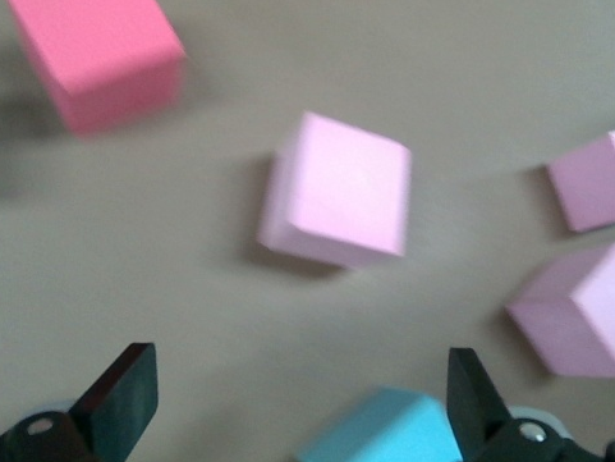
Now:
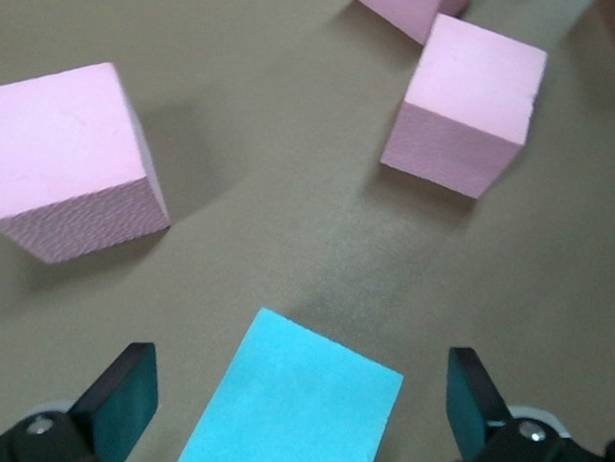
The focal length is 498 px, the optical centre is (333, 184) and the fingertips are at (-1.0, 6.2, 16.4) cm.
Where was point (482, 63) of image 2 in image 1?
out of view
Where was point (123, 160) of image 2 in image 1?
[386, 231]
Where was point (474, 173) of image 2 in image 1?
[575, 364]
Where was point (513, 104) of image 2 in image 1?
out of view
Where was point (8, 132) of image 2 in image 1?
[327, 164]
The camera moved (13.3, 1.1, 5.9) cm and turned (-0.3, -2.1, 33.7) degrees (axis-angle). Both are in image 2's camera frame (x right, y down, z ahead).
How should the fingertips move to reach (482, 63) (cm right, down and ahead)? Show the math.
Same point in image 1: out of view, so can't triangulate
Depth by eye ~ 24.5 cm
Right of the camera = (x - centre x) * depth / focal length = (482 - 333) * 24.5 / 498 = 7.3 cm
Down from the camera = (y - centre y) * depth / focal length = (63 - 184) * 24.5 / 498 = -6.0 cm
From the fingertips = (right, down, depth) - fingertips = (7.3, -6.0, 24.5) - (-1.0, 6.2, 16.4) = (8.3, -12.2, 8.1) cm
Between the fingers? no
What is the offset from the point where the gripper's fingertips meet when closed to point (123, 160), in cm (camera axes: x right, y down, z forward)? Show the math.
Same point in image 1: (386, 231)
Lens distortion: small
With the camera's turn undone = (386, 231) rotated by (0.3, 2.1, -33.7) degrees = (420, 186)
Parallax in x = 420 - 123 = 297 px
Pixels from centre = 420 - 333 = 87 px
Depth = (focal length * move right - pixels from centre * move ahead) / parallax = (498 * 13.3 - 87 * 5.9) / 297 = (6623.4 - 513.3) / 297 = 6110.1 / 297 = 20.6 cm
Right of the camera = (x - centre x) * depth / focal length = (123 - 333) * 20.6 / 498 = -8.7 cm
Down from the camera = (y - centre y) * depth / focal length = (160 - 184) * 20.6 / 498 = -1.0 cm
From the fingertips = (right, down, depth) - fingertips = (-8.7, -1.0, 20.6) - (-1.0, 6.2, 16.4) = (-7.7, -7.2, 4.2) cm
Between the fingers? no
